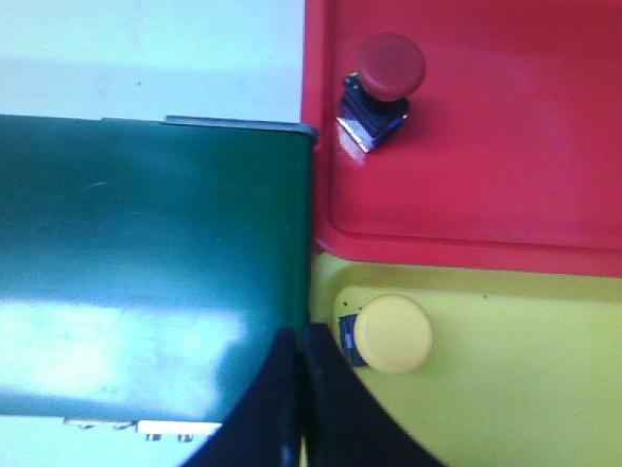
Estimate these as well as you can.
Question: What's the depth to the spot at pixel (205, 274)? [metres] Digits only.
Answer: 0.258

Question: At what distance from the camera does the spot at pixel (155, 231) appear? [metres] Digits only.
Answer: 0.260

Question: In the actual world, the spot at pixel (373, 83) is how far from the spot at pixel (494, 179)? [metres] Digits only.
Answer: 0.121

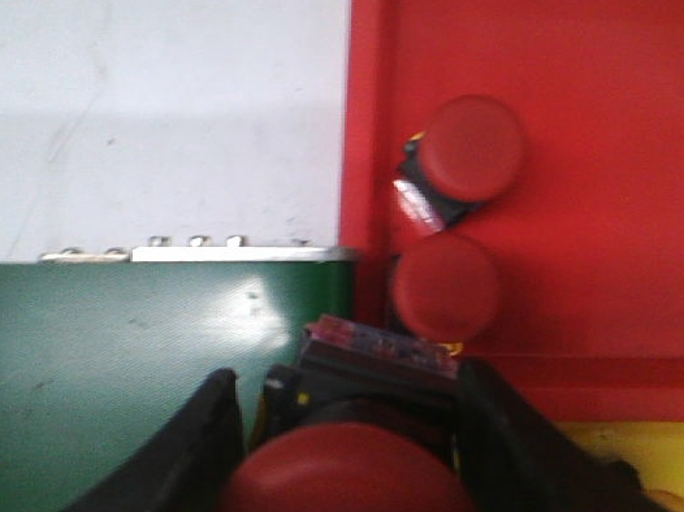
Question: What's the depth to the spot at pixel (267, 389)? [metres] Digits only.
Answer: 0.104

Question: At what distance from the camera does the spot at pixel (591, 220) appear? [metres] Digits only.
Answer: 0.297

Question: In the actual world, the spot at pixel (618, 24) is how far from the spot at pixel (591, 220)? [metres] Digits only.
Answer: 0.097

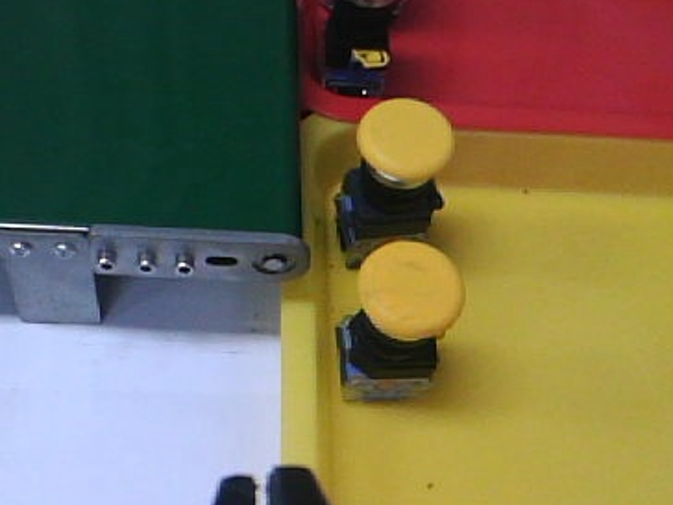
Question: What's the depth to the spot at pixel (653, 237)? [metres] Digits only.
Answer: 0.439

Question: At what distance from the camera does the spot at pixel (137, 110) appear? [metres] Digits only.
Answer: 0.353

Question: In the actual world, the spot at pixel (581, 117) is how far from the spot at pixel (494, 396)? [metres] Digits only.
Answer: 0.139

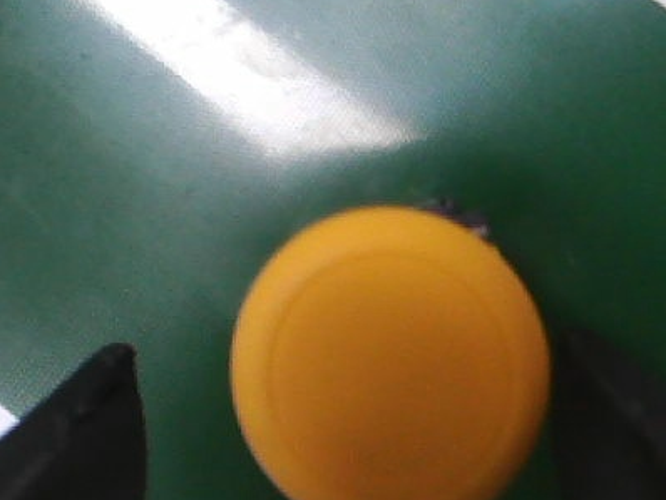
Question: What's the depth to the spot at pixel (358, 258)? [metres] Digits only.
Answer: 0.108

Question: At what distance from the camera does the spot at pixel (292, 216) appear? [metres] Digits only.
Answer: 0.170

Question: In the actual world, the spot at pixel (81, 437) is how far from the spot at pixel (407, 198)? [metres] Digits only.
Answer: 0.092

